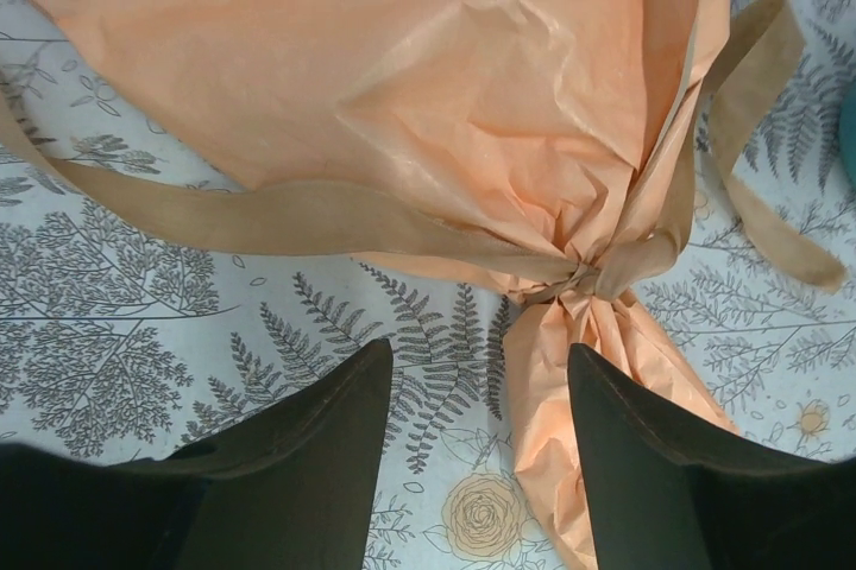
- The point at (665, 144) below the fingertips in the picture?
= No.
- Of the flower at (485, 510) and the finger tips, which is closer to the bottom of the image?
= The flower at (485, 510).
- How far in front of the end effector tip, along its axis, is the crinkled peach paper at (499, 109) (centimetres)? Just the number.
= 8.6
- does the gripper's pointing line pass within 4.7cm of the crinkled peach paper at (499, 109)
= Yes.
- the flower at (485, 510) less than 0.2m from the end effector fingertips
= Yes.
